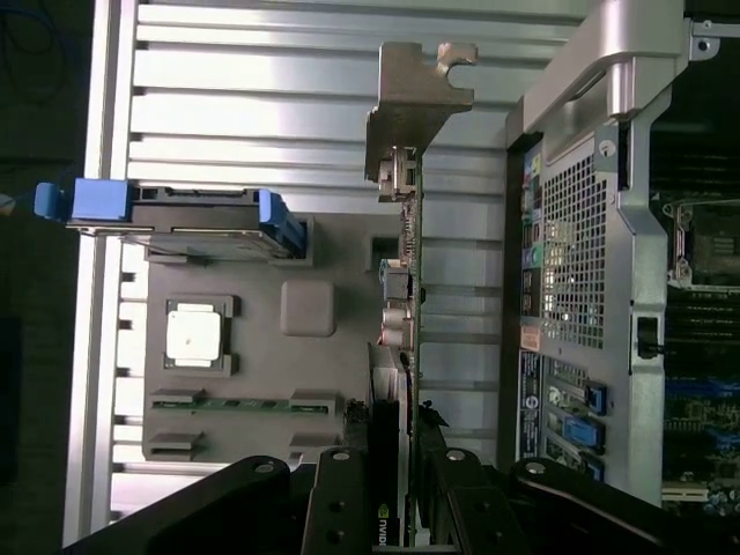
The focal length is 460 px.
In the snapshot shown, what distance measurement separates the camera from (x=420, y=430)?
0.133 m

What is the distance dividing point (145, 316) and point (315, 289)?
218mm

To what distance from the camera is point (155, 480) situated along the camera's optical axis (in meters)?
0.378

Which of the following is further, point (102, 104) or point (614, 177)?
point (102, 104)

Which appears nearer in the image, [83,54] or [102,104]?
[102,104]

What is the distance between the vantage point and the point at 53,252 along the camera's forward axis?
1.210 metres

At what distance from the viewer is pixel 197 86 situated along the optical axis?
1.277ft

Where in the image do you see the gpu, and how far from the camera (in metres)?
(405,289), 0.150 metres

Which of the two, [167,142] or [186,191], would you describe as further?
[167,142]

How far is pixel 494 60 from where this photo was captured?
39.0 centimetres

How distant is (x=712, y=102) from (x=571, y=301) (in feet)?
0.577

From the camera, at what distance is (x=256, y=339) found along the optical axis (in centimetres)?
37.5

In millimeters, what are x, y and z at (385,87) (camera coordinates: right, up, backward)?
(4, 48, -112)

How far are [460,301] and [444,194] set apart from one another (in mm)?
91

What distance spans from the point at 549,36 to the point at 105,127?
1.281 ft

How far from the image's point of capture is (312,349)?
37.6cm

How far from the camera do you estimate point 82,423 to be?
376 mm

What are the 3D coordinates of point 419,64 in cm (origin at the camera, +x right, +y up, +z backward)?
(1.2, 5.4, -11.3)
